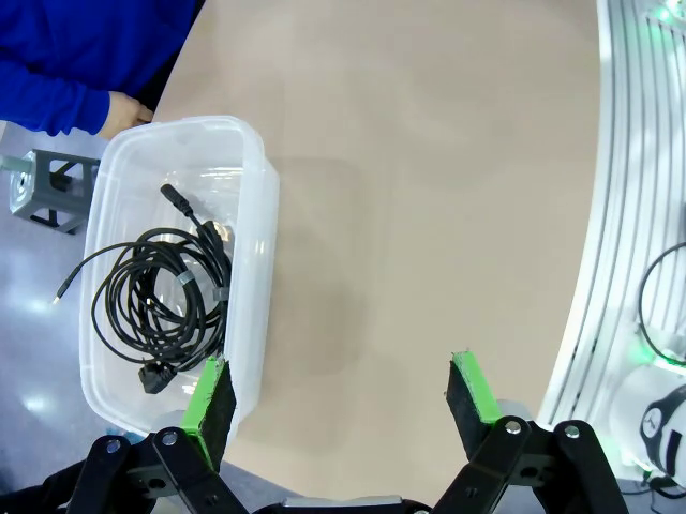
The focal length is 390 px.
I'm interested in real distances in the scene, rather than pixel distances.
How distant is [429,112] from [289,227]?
8.22 inches

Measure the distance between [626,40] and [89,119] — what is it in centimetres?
97.9

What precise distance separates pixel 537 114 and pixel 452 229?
0.17m

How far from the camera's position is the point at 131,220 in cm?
43.5

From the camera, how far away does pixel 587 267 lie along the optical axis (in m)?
0.49

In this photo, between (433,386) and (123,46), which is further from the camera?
(123,46)

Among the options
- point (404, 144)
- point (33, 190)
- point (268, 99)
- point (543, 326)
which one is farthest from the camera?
point (33, 190)

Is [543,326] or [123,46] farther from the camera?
[123,46]

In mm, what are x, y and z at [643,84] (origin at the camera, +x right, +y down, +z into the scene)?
(524, -313, 472)

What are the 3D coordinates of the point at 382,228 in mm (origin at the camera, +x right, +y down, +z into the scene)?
(43, -39, 418)

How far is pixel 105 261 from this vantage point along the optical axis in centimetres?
40.0

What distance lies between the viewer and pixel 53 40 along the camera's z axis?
0.43m

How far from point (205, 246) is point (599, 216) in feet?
1.80

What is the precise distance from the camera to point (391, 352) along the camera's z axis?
1.332ft

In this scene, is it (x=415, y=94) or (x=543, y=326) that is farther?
(x=415, y=94)

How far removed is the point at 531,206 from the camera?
1.249ft

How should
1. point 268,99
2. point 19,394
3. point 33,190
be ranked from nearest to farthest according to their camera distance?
1. point 268,99
2. point 33,190
3. point 19,394

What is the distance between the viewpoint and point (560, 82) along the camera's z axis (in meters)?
0.38

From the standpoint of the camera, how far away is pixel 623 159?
48.2cm

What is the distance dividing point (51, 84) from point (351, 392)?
0.68 m

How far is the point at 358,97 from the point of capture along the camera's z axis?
436 millimetres

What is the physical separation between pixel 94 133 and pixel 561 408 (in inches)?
36.01

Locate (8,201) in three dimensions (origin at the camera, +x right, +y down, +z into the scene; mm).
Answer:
(-2335, -437, 1960)
